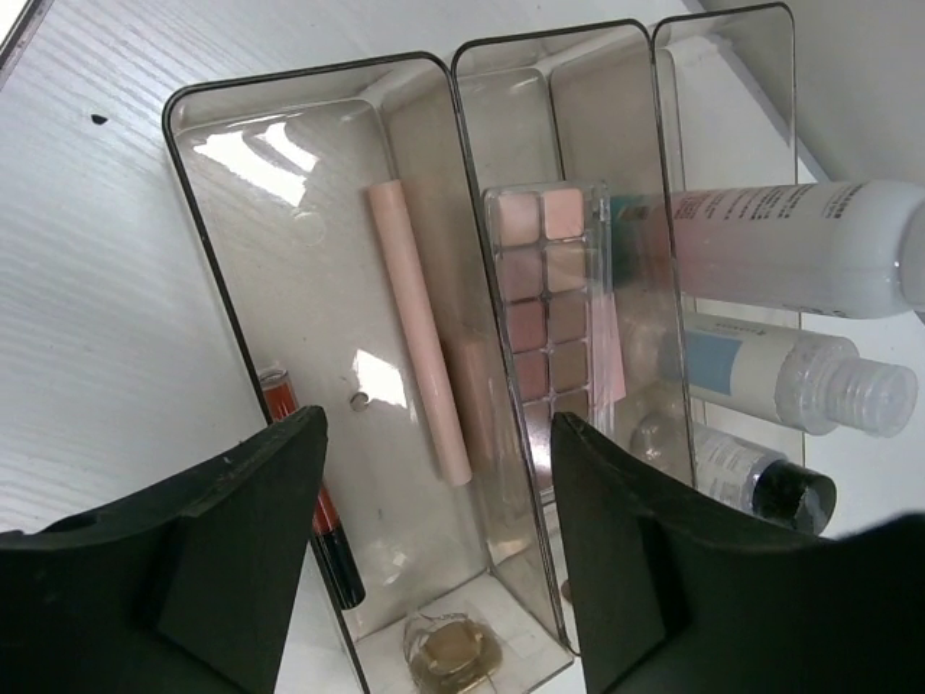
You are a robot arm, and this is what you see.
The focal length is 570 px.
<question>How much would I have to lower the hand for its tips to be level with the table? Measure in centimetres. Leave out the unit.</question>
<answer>9</answer>
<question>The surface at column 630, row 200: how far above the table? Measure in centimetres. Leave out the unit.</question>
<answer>4</answer>
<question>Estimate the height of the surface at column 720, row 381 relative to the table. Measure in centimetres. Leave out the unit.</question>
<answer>6</answer>
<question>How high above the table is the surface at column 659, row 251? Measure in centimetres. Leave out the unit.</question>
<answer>5</answer>
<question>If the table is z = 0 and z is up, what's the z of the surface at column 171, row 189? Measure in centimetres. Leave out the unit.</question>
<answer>0</answer>
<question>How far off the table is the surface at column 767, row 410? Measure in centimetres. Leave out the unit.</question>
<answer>8</answer>
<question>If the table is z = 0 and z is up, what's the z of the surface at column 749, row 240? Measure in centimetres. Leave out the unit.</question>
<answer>9</answer>
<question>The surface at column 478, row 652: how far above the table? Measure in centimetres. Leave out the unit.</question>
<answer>4</answer>
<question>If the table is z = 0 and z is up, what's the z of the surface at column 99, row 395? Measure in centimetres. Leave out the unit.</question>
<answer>0</answer>
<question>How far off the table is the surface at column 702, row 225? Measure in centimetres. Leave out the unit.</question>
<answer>7</answer>
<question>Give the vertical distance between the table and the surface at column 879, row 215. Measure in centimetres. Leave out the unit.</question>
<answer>12</answer>
